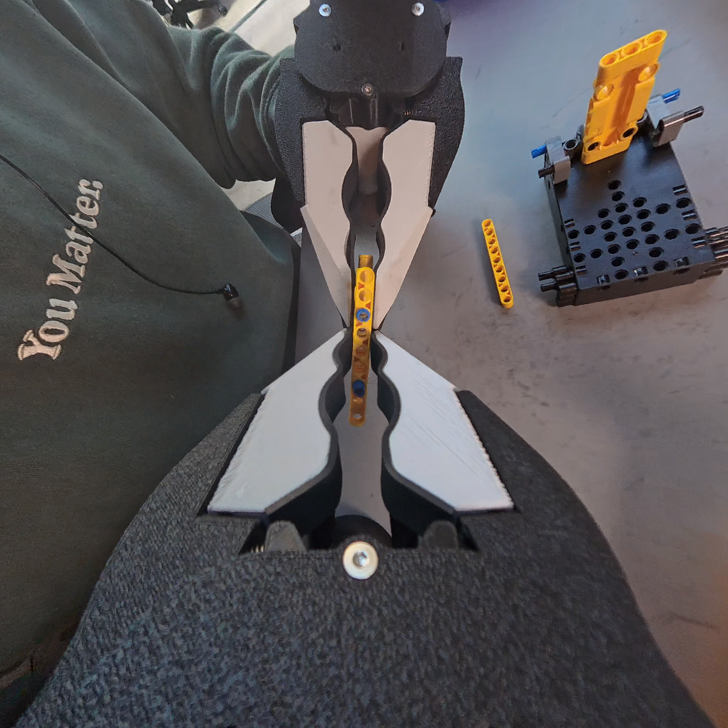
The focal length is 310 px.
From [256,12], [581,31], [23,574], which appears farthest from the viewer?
[256,12]

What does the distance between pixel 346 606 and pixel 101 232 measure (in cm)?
26.3

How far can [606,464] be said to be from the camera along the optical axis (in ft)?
0.56

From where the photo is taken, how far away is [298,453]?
76mm

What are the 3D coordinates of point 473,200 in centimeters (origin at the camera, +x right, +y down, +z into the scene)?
(8.9, -13.3, 24.8)

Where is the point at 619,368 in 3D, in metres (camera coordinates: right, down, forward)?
(0.148, 0.003, 0.177)

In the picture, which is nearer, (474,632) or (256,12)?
(474,632)

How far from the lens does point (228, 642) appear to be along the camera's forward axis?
4.3cm

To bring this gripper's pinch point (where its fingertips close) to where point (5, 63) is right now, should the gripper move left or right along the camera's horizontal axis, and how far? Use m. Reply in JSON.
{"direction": "left", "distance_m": 0.228}

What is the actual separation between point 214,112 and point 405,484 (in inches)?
16.31

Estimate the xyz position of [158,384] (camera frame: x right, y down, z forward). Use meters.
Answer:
(-0.141, 0.014, 0.210)

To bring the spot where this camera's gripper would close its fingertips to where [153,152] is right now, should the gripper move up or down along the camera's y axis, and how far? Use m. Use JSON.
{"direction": "up", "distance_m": 0.156}

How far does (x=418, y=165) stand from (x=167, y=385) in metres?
0.21

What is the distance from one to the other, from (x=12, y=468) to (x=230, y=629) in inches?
7.67

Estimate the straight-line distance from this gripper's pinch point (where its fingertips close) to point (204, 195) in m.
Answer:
0.23

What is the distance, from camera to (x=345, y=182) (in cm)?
15.0

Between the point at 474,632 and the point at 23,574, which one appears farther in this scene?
the point at 23,574

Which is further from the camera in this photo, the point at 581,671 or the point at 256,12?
the point at 256,12

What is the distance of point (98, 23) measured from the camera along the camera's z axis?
260 millimetres

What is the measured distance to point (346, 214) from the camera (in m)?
0.15

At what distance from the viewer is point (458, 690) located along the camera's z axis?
39 mm

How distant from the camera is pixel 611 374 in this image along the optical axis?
178 mm

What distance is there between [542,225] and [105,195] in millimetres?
304

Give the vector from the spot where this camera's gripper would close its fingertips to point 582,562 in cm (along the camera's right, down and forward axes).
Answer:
(4.0, 5.0, -9.7)

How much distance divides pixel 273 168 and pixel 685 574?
443mm

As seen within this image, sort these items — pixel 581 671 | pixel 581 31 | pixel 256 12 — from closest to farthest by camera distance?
pixel 581 671 < pixel 581 31 < pixel 256 12

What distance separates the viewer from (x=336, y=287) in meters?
0.15
